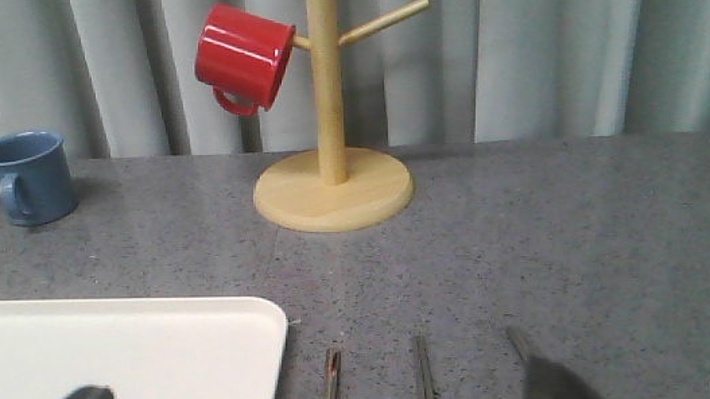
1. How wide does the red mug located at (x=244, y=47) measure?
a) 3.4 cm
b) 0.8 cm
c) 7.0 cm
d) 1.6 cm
c) 7.0 cm
